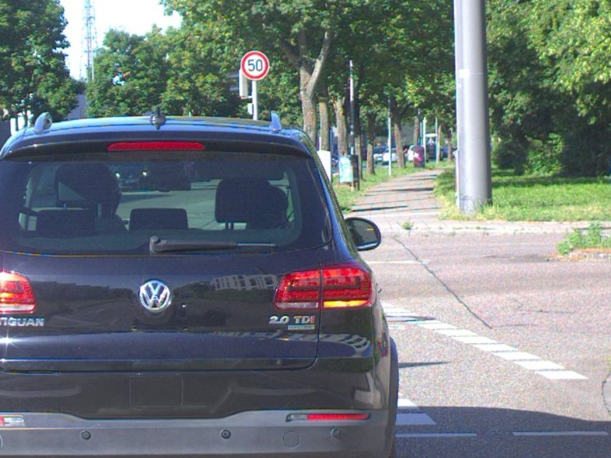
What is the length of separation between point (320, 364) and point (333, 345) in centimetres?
9

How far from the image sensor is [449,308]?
74.6 feet

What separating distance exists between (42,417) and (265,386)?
0.79 metres

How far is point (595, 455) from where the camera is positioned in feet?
40.2

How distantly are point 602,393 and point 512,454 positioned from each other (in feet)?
9.69

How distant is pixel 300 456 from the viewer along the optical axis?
8.50 meters

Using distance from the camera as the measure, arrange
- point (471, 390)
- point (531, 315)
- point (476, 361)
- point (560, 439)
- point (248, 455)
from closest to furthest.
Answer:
point (248, 455) → point (560, 439) → point (471, 390) → point (476, 361) → point (531, 315)

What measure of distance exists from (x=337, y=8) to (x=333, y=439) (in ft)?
168

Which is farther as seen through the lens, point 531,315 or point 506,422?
point 531,315

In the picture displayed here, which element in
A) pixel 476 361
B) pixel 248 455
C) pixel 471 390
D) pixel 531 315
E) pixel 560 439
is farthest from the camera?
pixel 531 315

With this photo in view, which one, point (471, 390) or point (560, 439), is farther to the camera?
point (471, 390)

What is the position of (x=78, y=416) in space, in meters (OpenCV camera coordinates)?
(-0.79, 0.65, 8.42)

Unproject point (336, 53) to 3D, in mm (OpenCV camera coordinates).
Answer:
(766, -4358, 60765)

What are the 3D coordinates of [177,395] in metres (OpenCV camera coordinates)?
(-0.45, 0.58, 8.60)

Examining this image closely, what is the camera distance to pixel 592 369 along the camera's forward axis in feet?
54.5

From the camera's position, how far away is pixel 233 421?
8.61m

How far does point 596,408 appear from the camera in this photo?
562 inches

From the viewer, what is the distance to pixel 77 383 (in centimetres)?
850

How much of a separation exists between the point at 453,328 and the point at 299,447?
454 inches

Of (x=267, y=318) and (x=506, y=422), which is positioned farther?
(x=506, y=422)

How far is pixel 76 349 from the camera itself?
28.0 feet

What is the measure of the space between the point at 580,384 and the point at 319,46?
150ft

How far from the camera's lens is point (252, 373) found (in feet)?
27.9
